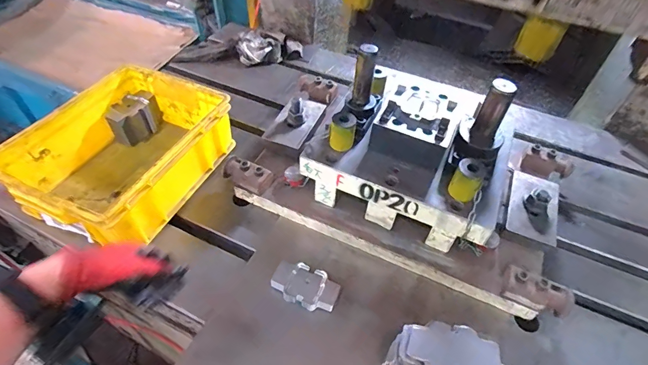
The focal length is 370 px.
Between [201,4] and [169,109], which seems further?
[201,4]

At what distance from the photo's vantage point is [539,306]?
0.560 meters

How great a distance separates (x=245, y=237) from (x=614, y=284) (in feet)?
2.218

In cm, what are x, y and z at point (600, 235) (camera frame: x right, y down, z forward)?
(54.0, 10.3, 72.2)

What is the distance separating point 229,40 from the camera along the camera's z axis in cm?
105.1

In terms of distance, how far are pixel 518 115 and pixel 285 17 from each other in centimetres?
71.6

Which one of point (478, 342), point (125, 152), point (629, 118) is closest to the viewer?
point (478, 342)

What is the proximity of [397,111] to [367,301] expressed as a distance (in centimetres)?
32.1

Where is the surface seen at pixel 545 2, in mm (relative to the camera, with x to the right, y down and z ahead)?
(202, -165, 338)

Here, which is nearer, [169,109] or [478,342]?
[478,342]

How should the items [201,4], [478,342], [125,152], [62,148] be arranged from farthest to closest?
[201,4]
[125,152]
[62,148]
[478,342]

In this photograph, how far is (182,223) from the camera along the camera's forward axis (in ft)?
2.325

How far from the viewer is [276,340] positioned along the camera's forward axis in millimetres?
584

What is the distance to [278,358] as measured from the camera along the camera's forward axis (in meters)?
0.568

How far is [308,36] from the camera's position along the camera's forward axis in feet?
3.758

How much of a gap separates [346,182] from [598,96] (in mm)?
1005

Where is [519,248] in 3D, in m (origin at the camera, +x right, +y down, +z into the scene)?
(0.345, 0.117, 0.654)

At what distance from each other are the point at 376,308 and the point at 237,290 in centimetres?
23.2

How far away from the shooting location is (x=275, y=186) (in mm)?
713

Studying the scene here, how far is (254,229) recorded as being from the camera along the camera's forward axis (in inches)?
27.34

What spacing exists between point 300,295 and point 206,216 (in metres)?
0.262

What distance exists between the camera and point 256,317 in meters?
0.601

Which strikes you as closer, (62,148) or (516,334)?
(516,334)
